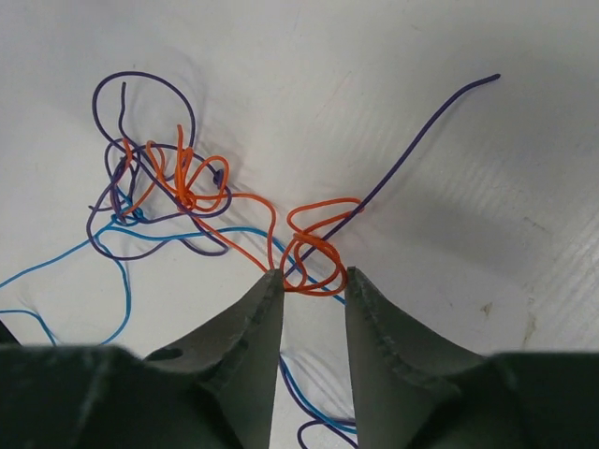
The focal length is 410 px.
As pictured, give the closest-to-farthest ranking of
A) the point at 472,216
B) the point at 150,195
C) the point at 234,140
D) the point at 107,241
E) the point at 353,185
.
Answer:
the point at 472,216, the point at 353,185, the point at 234,140, the point at 150,195, the point at 107,241

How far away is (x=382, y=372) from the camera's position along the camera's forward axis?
0.212 ft

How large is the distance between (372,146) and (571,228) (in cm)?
7.9

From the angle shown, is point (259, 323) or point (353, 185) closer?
point (259, 323)

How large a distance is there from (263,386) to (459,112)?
119 mm

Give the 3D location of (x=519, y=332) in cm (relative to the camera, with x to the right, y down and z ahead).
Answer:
(8.2, 4.0, 14.5)

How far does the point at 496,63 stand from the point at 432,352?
116 millimetres

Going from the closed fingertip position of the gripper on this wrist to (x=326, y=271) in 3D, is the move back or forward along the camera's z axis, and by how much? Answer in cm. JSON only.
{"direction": "forward", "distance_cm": 3.3}

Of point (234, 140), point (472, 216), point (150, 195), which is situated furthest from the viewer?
point (150, 195)

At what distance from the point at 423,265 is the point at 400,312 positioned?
2.64 inches

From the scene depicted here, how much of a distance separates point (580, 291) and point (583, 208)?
2.9cm

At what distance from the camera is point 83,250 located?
26.8 centimetres

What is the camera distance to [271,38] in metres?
0.185

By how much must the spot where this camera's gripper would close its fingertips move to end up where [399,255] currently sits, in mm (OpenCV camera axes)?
(36, -6, 16)

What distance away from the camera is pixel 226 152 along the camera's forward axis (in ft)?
0.666

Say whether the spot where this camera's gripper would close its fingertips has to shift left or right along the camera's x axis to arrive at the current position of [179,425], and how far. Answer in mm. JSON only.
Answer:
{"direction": "left", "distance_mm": 20}

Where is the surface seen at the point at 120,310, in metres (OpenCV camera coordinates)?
(-0.112, 0.054, 0.256)

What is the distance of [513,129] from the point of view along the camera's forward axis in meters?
0.140

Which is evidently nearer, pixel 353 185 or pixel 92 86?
pixel 353 185

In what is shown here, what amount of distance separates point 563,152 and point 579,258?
3.7 cm

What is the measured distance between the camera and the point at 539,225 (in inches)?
5.47

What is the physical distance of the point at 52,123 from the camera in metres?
0.271

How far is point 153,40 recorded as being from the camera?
0.220 m

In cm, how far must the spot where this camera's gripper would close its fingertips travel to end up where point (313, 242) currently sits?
3.4

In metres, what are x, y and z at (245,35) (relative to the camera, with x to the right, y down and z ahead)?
(-0.025, -0.089, 0.191)

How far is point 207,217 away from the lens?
8.30 inches

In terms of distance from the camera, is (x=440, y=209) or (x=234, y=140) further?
(x=234, y=140)
